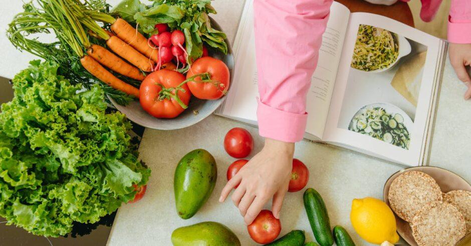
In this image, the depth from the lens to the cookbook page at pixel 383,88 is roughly 80.6 cm.
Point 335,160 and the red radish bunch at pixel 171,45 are 36.3 cm apart.
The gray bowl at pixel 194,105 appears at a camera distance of 76.5 cm.
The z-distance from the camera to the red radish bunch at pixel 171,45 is 74.1 cm.
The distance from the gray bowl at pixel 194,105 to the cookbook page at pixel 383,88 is 35.6 cm.
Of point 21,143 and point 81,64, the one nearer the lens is point 21,143.
